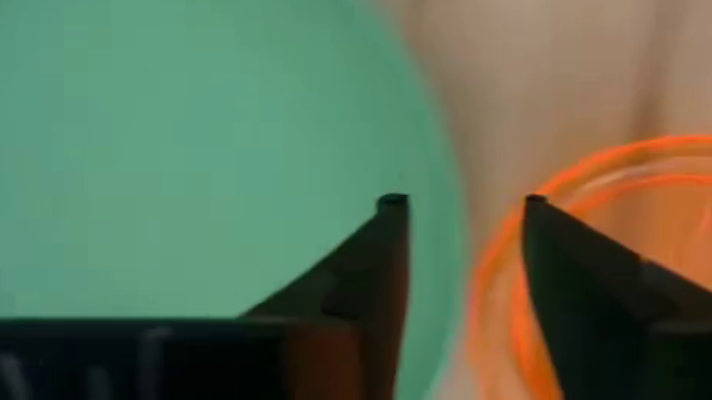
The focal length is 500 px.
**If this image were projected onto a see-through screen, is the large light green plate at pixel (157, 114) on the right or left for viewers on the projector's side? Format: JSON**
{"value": "left"}

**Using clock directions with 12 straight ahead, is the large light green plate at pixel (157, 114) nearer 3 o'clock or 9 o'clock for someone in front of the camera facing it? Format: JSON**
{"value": "3 o'clock"}

